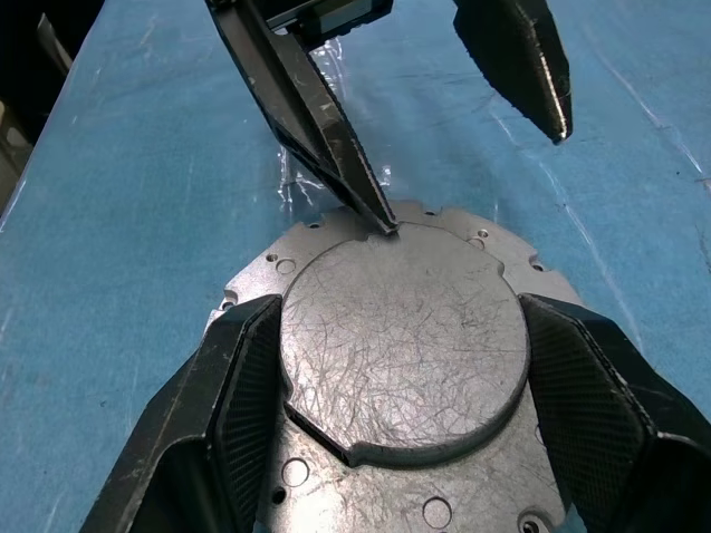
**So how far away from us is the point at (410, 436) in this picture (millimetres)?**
80 mm

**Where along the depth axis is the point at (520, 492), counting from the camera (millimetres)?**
79 mm

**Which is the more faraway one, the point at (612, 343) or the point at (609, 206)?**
the point at (609, 206)

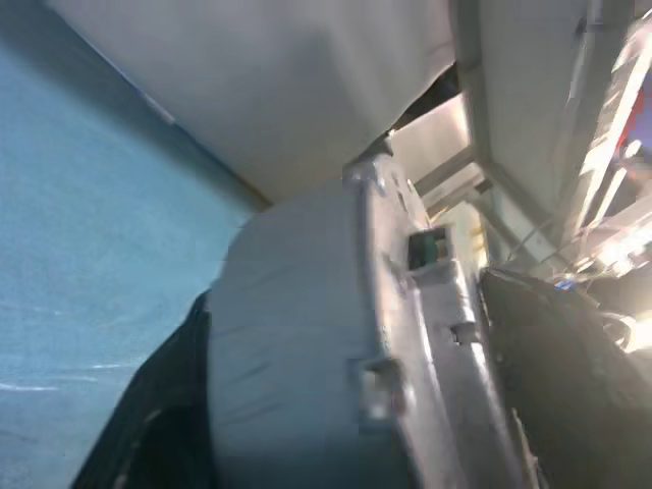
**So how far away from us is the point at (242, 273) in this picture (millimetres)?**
73 mm

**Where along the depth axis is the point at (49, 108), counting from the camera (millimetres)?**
312 mm

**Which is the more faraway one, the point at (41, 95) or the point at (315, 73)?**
the point at (315, 73)

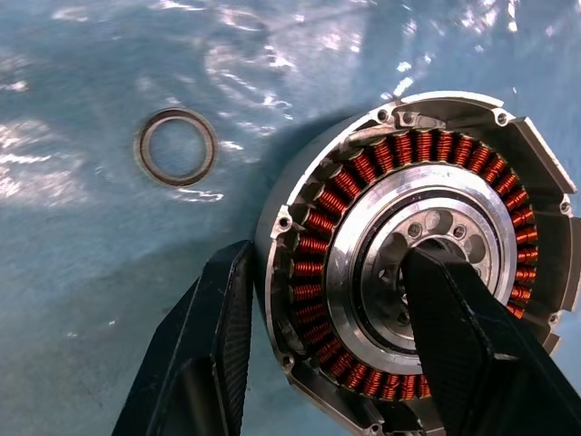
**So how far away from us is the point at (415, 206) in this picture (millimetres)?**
97 mm

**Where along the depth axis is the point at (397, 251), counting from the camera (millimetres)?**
99 mm

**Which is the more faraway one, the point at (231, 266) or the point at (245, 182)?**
the point at (245, 182)

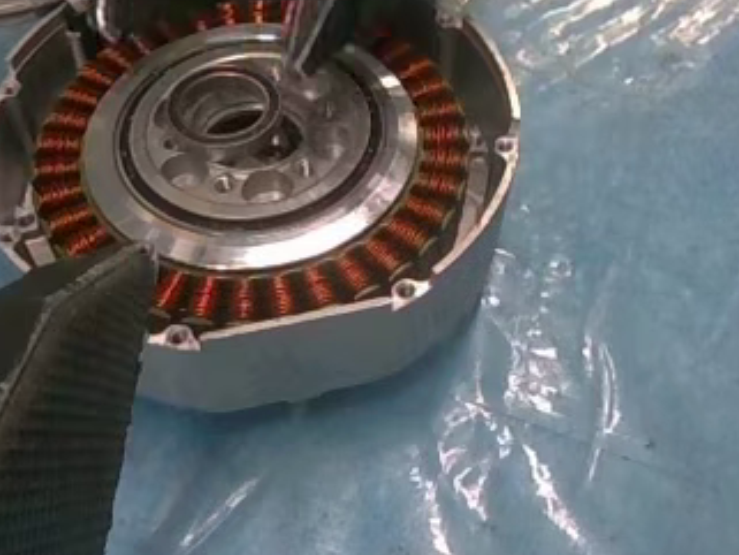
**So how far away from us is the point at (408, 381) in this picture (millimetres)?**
168 mm

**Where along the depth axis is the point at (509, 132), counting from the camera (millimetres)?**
155 mm

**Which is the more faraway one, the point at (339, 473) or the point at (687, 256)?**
the point at (687, 256)

